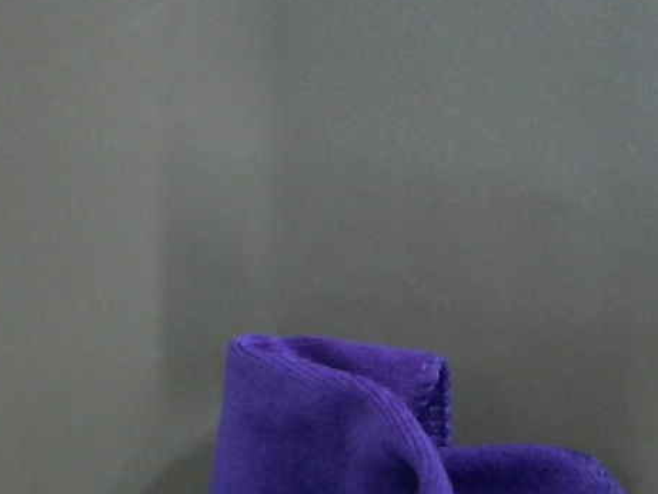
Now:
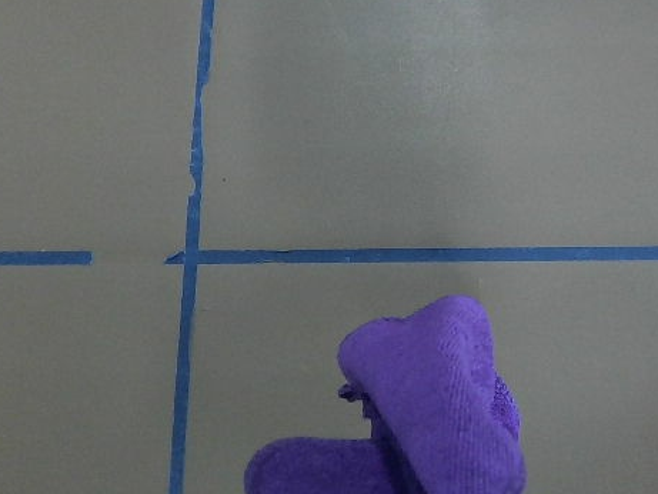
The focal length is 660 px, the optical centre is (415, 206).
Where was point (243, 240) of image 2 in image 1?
out of view
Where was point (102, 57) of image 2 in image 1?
out of view
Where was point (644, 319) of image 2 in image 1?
out of view
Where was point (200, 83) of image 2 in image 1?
out of view
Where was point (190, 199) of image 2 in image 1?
out of view
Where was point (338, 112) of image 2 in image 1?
out of view
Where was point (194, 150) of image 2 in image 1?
out of view
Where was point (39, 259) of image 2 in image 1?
out of view
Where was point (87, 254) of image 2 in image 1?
out of view
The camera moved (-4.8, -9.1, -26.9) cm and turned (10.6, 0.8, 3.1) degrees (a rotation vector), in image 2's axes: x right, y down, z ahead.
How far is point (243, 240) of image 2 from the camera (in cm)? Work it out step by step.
Match in image 1: out of view, so can't triangulate
Estimated depth ≈ 47.7 cm
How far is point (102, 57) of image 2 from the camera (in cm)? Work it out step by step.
Match in image 1: out of view, so can't triangulate
Estimated depth ≈ 50.4 cm
